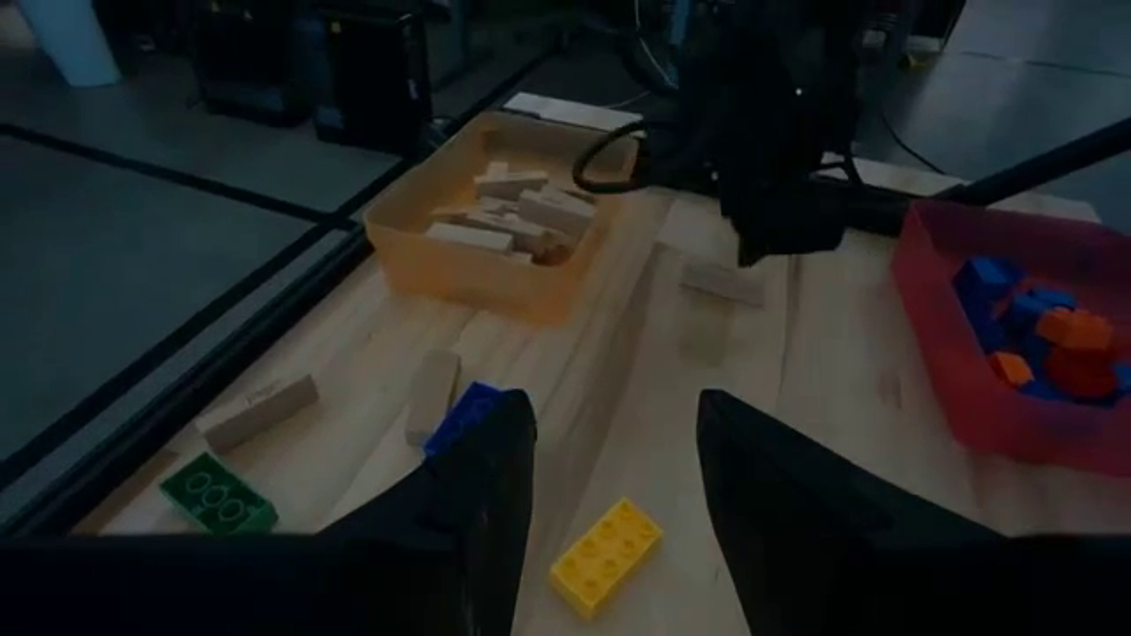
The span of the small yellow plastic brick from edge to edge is 0.03 m.
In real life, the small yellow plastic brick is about 0.07 m long.
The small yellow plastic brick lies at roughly 0.32 m from the camera.
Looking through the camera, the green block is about 0.34 m away.
